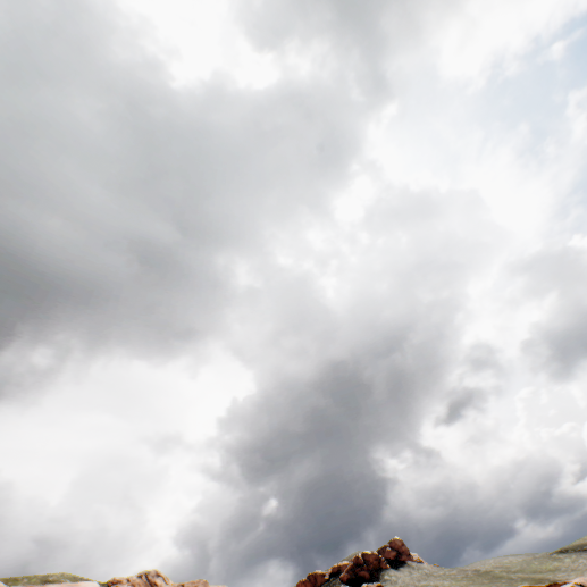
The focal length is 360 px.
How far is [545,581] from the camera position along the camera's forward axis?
5666 cm

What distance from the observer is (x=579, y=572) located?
5738 cm

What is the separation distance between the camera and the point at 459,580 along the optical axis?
222ft

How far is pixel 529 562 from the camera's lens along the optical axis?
71710 mm

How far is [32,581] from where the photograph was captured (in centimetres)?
7840

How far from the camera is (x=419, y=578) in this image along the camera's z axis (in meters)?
73.5

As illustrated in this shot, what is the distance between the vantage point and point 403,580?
71991mm

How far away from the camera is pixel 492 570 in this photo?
234ft

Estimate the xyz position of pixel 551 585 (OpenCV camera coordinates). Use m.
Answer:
(39.34, 44.63, 48.88)

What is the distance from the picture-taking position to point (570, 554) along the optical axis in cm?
6903
